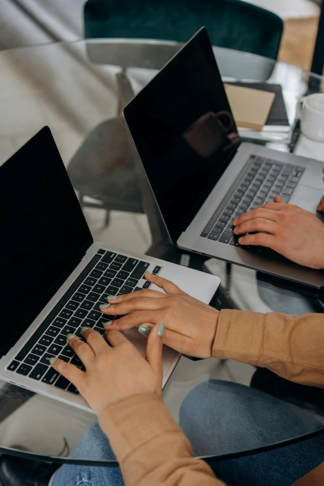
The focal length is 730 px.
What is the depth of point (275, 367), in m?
1.10
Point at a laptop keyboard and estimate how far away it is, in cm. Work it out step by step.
Position in the image: (79, 315)
Edge pixels: (25, 375), (130, 257)
Size in pixels = √((130 − 25)² + (375 − 257)²) = 158 px
Real size ≈ 24.9 cm
Distance = focal length × real size / size in pixels = 730 × 24.9 / 158 = 115.0 cm
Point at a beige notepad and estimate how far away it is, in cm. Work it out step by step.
Position in the image: (249, 105)
Edge pixels: (225, 85), (266, 120)
Size in pixels = √((266 − 225)² + (120 − 85)²) = 54 px
Real size ≈ 11.6 cm
Distance = focal length × real size / size in pixels = 730 × 11.6 / 54 = 156.8 cm
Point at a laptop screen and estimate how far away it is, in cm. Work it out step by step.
Position in the image: (183, 132)
Edge pixels: (175, 240), (203, 28)
Size in pixels = √((203 − 175)² + (240 − 28)²) = 214 px
Real size ≈ 38.8 cm
Distance = focal length × real size / size in pixels = 730 × 38.8 / 214 = 132.4 cm
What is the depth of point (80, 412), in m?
1.05
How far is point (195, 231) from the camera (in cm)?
128.4
